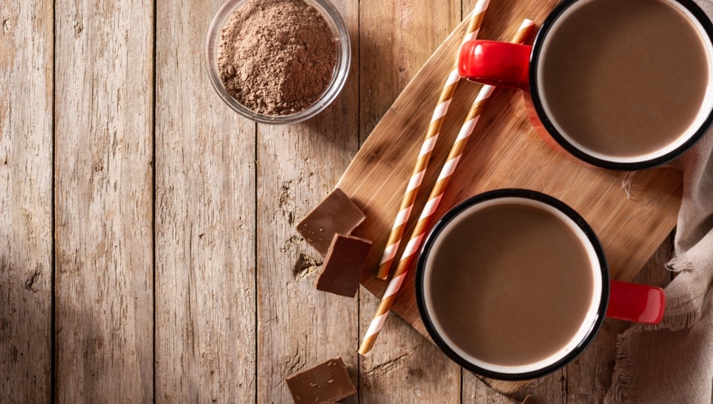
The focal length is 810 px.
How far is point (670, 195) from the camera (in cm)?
40.3
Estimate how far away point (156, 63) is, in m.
0.481
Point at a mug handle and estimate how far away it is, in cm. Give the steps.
Location: (495, 63)
Edge pixels: (458, 57), (529, 68)
Size in the image = sqrt((529 - 458)**2 + (68 - 57)**2) = 72 px
Actual size ~ 3.3 cm
Distance = focal length * actual size / size in the image = 810 * 3.3 / 72 = 37.1 cm
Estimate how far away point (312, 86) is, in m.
0.446
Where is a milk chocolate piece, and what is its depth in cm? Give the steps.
Location: (330, 220)
Edge pixels: (305, 239), (353, 203)
Size in the image = sqrt((353 - 305)**2 + (239 - 203)**2) = 60 px
Actual size ~ 3.1 cm
Distance = focal length * actual size / size in the image = 810 * 3.1 / 60 = 41.9 cm
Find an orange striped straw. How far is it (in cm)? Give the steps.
Location: (432, 205)
Edge pixels: (362, 352), (526, 20)
Size in the image = sqrt((526 - 362)**2 + (352 - 20)**2) = 370 px
Actual size ~ 18.5 cm
Distance = focal length * actual size / size in the image = 810 * 18.5 / 370 = 40.5 cm
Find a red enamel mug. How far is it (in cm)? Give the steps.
Location: (521, 286)
Edge pixels: (417, 270), (662, 308)
Size in the image = sqrt((662 - 417)**2 + (308 - 270)**2) = 248 px
Actual size ~ 11.6 cm
Distance = focal length * actual size / size in the image = 810 * 11.6 / 248 = 37.9 cm
